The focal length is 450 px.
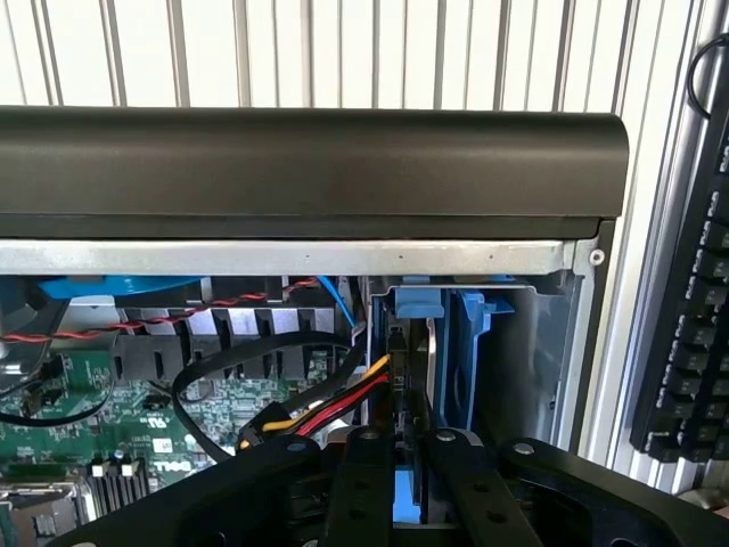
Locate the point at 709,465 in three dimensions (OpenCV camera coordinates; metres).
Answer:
(0.295, 0.160, 0.379)

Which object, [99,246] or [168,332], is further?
[168,332]

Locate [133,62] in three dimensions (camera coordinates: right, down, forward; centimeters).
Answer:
(-14.5, -13.6, 27.8)

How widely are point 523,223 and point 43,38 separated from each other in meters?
0.310

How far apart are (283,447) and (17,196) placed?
0.107 meters

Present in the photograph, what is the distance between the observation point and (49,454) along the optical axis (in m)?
0.328

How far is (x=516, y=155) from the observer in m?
0.131

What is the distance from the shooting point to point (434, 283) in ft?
0.517

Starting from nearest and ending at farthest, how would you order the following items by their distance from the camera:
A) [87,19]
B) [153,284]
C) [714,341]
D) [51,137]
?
[51,137] → [153,284] → [87,19] → [714,341]

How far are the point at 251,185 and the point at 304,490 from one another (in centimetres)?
8.3

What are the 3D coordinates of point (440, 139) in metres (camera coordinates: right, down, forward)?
(0.022, -0.040, 0.130)

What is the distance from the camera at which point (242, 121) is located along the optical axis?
0.130m

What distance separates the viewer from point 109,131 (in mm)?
127

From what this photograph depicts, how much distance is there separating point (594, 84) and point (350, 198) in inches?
9.57

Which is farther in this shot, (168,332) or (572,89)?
(572,89)

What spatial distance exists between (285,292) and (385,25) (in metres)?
0.184

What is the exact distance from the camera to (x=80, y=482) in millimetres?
332

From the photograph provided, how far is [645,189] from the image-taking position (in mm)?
311

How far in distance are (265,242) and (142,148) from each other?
43 mm

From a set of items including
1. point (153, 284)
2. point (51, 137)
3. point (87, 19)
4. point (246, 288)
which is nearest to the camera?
point (51, 137)

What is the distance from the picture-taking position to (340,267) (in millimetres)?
139

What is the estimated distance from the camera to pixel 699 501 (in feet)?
1.245

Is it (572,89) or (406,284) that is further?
(572,89)
